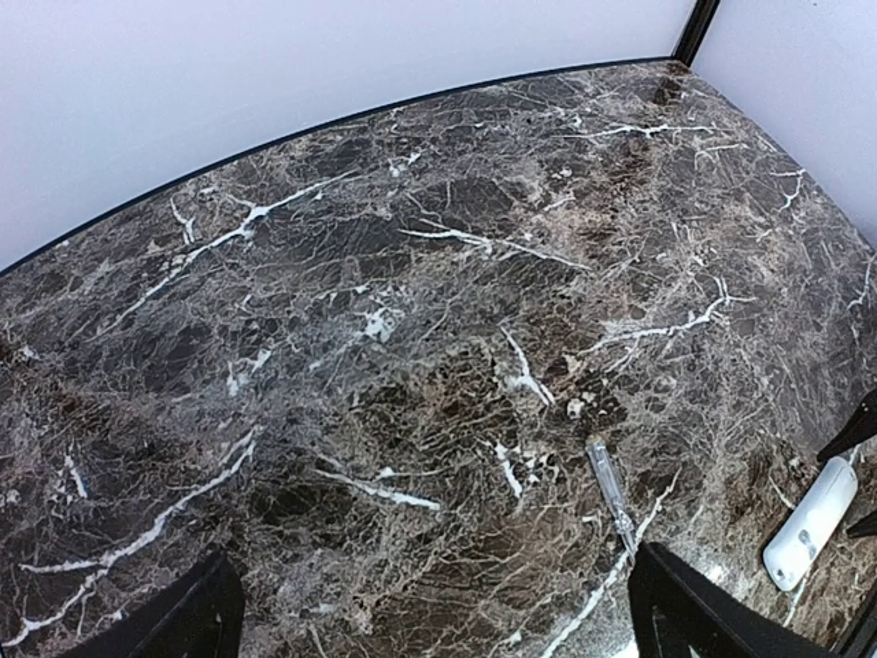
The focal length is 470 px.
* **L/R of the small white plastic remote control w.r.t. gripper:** Right
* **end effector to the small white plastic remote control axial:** 10.6 cm
